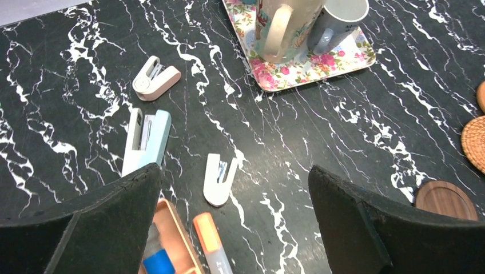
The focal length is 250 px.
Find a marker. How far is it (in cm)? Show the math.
Location: (218, 262)
Opposite edges: (202, 249), (220, 242)
Apparent span = √((220 − 202)² + (249 − 242)²) = 19 px
True span ≈ 2.3 cm
Depth = focal length × true span ÷ apparent span = 250 × 2.3 ÷ 19 = 30.3 cm
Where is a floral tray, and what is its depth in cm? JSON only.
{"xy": [312, 68], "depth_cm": 40.5}
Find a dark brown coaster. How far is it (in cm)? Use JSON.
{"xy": [441, 199], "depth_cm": 34.9}
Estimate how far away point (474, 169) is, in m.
0.376
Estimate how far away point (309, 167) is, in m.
0.353
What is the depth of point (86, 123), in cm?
34.4
